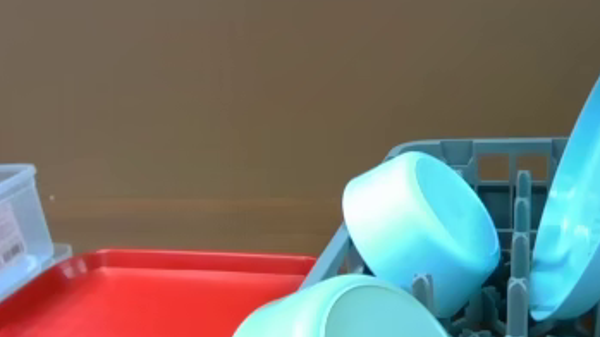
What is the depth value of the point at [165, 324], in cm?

46.6 cm

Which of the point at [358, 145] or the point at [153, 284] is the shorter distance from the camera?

the point at [153, 284]

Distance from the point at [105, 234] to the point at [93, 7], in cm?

25.7 cm

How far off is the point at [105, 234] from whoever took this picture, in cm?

66.8 cm

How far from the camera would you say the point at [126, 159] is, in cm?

73.7 cm

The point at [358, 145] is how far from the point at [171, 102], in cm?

22.9 cm

